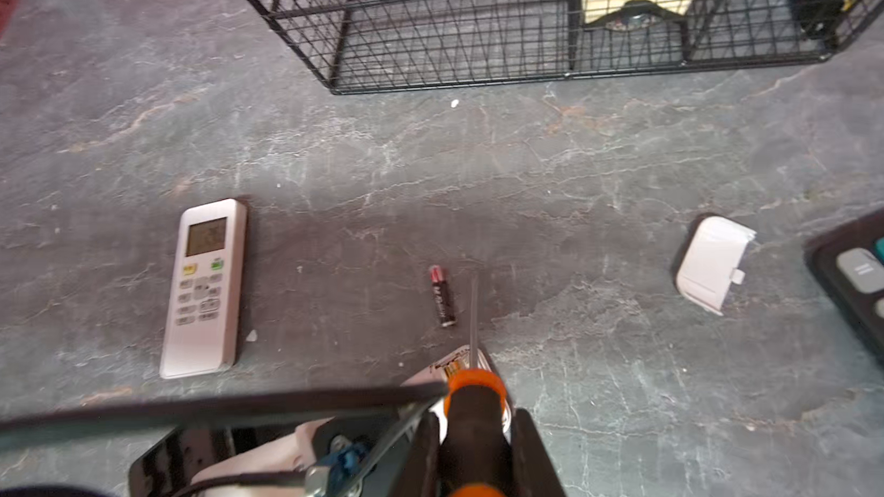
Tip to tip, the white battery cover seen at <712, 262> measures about 5.7 centimeters.
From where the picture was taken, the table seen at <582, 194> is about 26.5 centimeters away.
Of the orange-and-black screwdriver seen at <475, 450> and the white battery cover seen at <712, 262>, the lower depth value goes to the orange-and-black screwdriver.
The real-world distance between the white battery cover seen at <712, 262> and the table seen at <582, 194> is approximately 9.1 centimeters.
